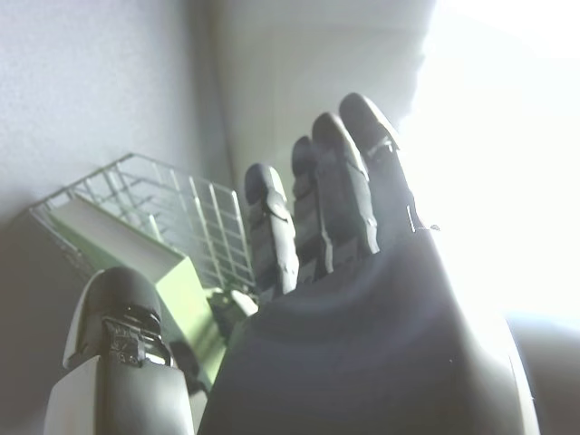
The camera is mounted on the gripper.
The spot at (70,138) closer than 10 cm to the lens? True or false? false
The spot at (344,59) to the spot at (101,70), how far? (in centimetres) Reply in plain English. About 26.6 cm.
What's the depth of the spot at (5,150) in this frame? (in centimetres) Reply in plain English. Depth: 23.0 cm.
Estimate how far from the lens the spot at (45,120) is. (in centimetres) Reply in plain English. It's roughly 24.8 cm from the lens.
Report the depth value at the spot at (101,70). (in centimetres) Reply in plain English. It's about 27.6 cm away.
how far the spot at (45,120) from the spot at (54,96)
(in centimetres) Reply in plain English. I get 2.3 cm.
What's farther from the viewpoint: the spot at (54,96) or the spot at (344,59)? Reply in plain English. The spot at (344,59) is the farther one.
